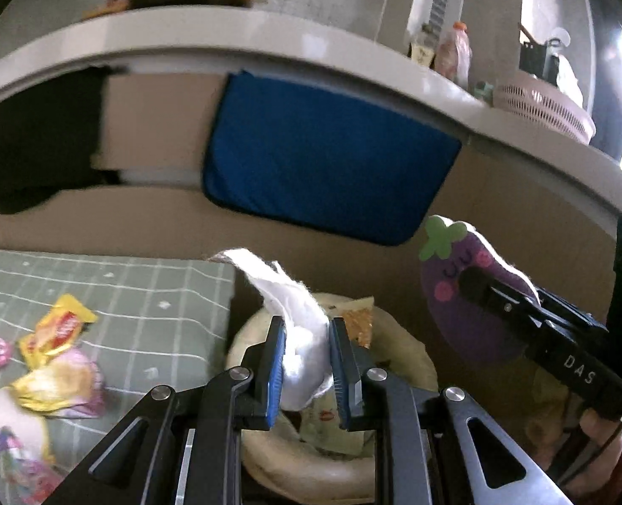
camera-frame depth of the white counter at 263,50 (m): 0.215
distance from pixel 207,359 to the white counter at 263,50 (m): 0.336
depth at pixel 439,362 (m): 0.433
